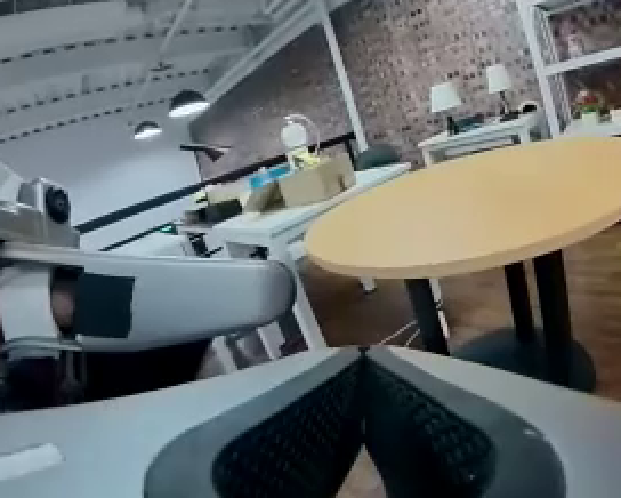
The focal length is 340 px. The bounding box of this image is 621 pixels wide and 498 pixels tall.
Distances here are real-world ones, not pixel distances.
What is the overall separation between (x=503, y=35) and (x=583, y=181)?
2.246m

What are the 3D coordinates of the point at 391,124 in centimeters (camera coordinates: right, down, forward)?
(81.4, -126.1, 325.3)

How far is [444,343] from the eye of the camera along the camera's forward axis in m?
1.078

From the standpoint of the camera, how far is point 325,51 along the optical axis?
348.8 centimetres

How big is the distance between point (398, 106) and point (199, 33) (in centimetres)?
302.6

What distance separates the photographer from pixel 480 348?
1296 millimetres

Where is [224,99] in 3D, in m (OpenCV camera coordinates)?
(-1.581, -2.577, 5.671)

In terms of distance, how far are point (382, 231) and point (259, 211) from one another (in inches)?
33.21

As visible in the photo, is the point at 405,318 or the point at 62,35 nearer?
the point at 405,318

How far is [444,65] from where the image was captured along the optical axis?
8.268 ft

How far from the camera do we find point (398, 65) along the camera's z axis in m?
2.860

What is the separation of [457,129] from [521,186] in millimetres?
1556

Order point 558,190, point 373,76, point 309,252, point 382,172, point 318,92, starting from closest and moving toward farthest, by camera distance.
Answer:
1. point 558,190
2. point 309,252
3. point 382,172
4. point 373,76
5. point 318,92

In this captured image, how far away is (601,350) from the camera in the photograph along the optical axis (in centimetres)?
96.8

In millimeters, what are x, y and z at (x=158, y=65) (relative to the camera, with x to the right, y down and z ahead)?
(-1971, -2188, 3781)

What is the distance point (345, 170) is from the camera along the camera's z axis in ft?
4.564

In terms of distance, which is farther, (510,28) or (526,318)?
(510,28)

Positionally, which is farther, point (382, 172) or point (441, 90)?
point (441, 90)

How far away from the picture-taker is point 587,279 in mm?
1317

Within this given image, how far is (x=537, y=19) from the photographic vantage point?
169.7 centimetres

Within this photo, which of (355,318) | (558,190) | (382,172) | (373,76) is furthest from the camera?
(373,76)

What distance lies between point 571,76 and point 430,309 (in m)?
2.125

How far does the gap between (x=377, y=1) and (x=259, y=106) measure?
2685 mm
